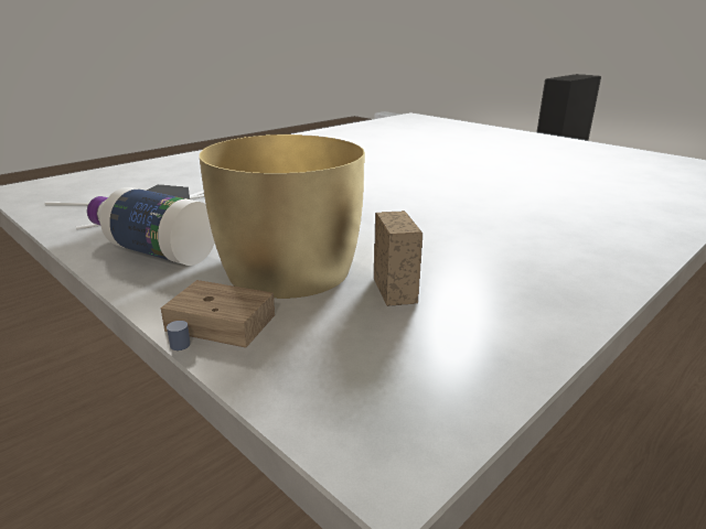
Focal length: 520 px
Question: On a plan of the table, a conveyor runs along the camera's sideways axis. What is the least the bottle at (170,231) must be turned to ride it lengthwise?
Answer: 28 degrees

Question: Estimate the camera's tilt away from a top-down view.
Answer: 65 degrees

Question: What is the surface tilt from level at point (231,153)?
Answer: 90 degrees

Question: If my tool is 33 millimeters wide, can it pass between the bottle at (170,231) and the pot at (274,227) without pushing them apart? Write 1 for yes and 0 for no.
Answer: 0

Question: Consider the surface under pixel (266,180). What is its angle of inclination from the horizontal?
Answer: 90 degrees

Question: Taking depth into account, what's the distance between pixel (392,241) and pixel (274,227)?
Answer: 91 millimeters

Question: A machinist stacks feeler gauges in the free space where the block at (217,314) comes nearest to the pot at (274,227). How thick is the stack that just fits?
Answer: 18 millimeters

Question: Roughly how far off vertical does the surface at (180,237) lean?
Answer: 0 degrees

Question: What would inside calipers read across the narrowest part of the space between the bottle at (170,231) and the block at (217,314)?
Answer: 59 millimeters

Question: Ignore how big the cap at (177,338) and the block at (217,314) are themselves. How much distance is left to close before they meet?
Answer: 5 millimeters

